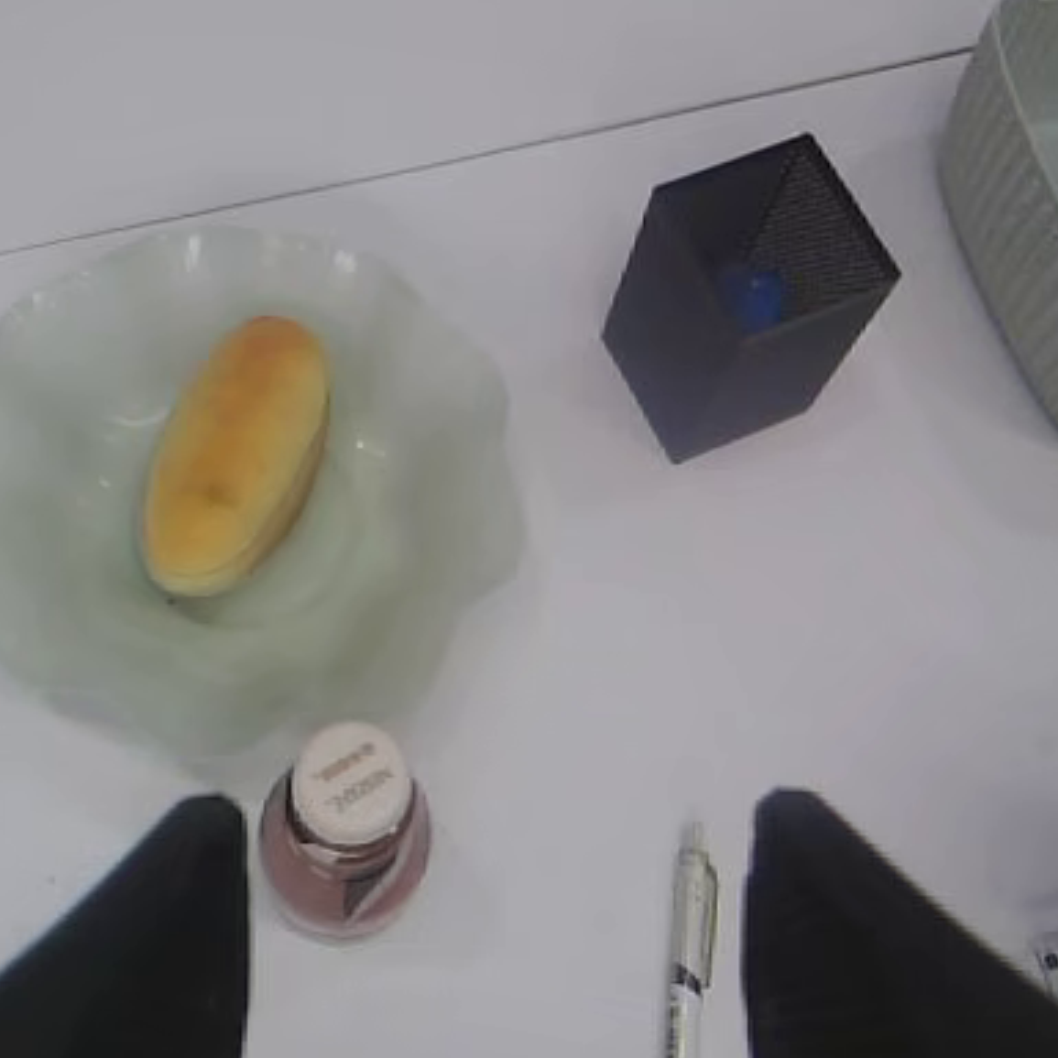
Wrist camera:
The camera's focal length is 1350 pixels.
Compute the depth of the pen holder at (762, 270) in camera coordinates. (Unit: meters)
0.576 m
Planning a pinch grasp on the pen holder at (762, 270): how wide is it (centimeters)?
12.2 cm
